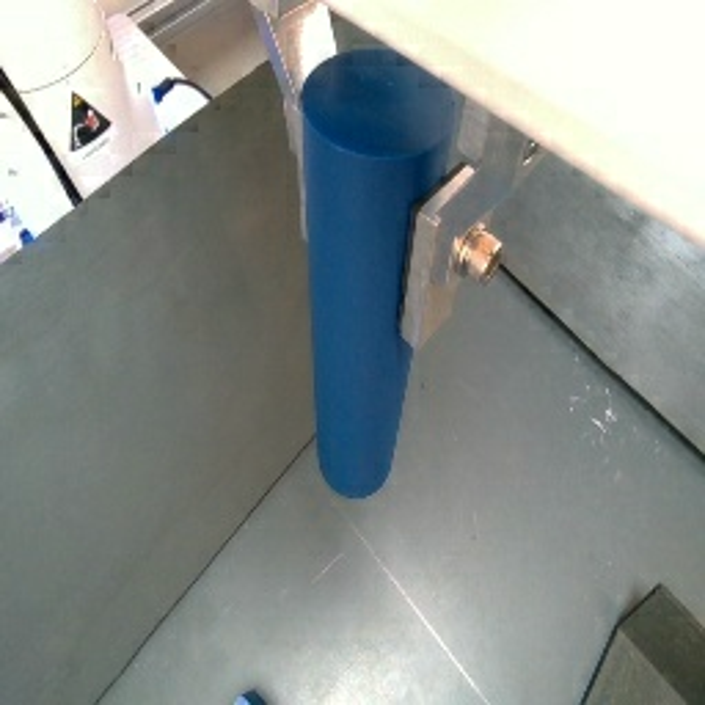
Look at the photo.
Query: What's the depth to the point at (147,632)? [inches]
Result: about 12.4 in
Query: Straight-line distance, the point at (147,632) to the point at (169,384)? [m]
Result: about 0.141 m
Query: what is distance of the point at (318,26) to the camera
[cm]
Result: about 12.8 cm
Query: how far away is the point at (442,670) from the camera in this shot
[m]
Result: about 0.319 m
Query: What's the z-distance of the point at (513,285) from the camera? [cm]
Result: about 44.7 cm
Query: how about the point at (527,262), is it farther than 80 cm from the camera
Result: no
